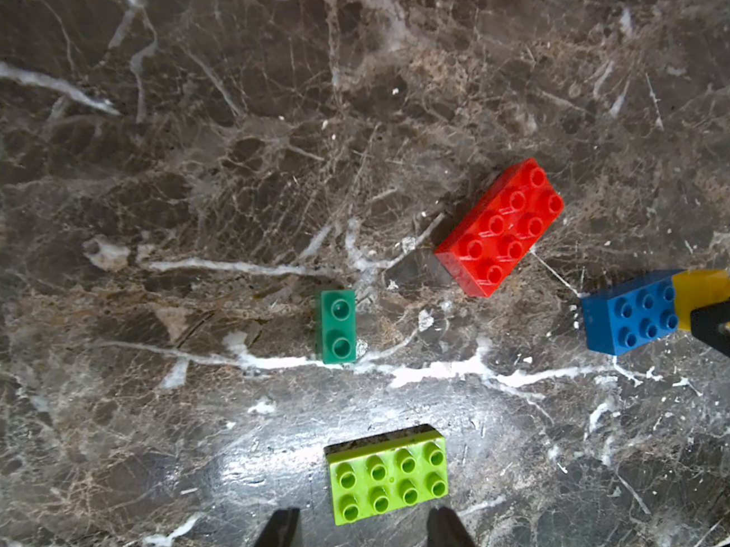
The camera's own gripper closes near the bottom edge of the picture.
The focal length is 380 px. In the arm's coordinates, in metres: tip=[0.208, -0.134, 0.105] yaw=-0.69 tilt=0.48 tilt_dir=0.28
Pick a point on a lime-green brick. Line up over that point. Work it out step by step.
Lime-green brick: pixel (386, 474)
Going straight down, the gripper lands at: (307, 404)
Gap right in the image ≈ 0.037 m
Gap up in the image ≈ -0.034 m
Image right, in the arm's axes = (cos(yaw), sin(yaw)) = (cos(-0.69), sin(-0.69)) = (0.771, -0.637)
Image up, in the arm's axes = (-sin(yaw), cos(yaw)) = (0.637, 0.771)
Move = gap right * image right + gap up * image up = 0.037 * (0.771, -0.637) + (-0.034) * (0.637, 0.771) = (0.007, -0.050) m
New position = tip + move = (0.208, -0.134) + (0.007, -0.050) = (0.215, -0.184) m
Distance to move = sqrt(0.007^2 + (-0.050)^2) = 0.050 m
Lined up to begin with (within 0.02 m)? 0.050 >= 0.02, so no
